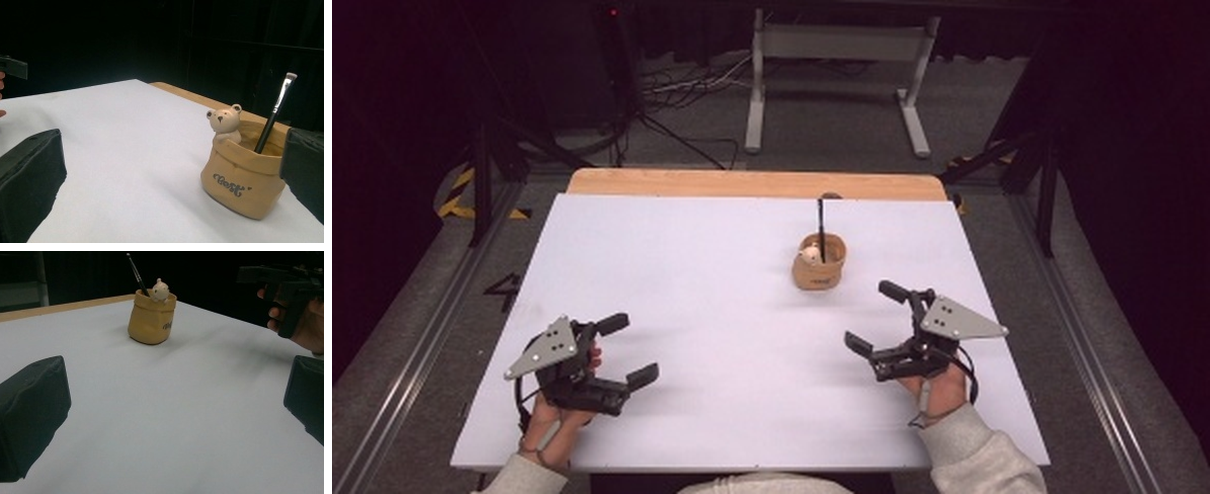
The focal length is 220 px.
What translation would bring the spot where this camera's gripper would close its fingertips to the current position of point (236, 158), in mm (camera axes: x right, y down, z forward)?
(65, 28, 95)

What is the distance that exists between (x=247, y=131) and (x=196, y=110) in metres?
0.24

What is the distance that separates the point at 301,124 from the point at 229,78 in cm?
84.4

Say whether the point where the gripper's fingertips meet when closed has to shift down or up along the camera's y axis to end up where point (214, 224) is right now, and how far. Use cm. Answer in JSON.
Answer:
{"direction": "down", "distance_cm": 9.5}

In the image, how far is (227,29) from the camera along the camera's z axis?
1478 millimetres

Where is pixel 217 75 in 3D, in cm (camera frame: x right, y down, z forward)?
(38.2, -32.1, 155.1)

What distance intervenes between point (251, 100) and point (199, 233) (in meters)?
1.46

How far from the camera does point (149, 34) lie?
1367 millimetres

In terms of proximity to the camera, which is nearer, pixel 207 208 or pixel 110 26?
pixel 207 208

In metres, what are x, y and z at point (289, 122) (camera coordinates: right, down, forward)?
(1.093, 0.004, 1.942)

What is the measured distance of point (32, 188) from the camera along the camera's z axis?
0.212ft

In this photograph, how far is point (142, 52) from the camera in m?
1.36

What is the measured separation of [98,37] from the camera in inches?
42.04

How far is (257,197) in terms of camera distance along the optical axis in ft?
0.69

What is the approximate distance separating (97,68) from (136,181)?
961 mm

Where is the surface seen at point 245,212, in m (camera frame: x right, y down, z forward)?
(0.083, 0.090, 0.222)

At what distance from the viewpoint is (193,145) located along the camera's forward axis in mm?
354

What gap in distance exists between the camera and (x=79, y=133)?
1.209 feet

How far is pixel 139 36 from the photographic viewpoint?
1.30 m

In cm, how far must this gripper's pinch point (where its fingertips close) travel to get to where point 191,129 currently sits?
29.7

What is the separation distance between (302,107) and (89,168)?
1984 millimetres

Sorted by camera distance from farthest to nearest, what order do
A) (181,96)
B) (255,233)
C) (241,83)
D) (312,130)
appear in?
(312,130) > (241,83) > (181,96) > (255,233)

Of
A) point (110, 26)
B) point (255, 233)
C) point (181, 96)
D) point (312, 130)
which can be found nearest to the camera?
point (255, 233)

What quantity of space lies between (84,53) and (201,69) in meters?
0.84

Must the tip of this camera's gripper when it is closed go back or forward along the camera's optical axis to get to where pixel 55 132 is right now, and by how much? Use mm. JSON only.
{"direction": "back", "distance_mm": 30}

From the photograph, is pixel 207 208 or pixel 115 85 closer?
pixel 207 208

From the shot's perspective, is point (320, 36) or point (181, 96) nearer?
point (181, 96)
